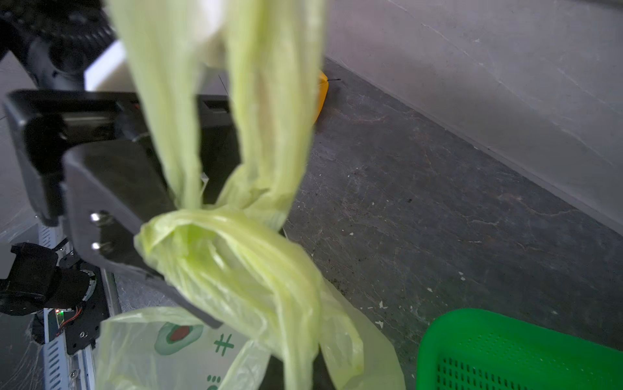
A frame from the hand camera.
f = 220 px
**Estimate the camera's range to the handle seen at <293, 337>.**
7.3 centimeters.

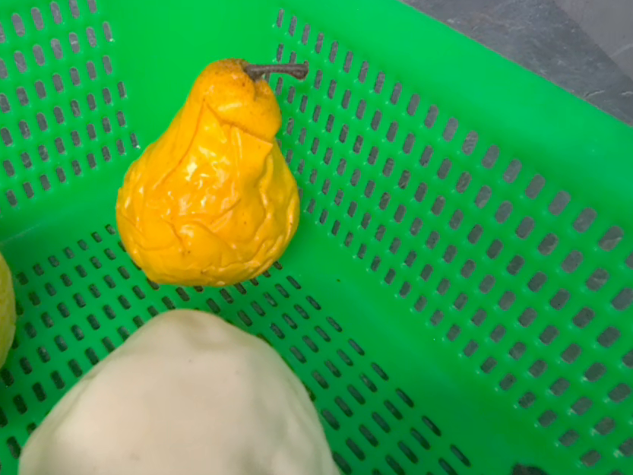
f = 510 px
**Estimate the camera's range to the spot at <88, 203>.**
20.8 centimeters.

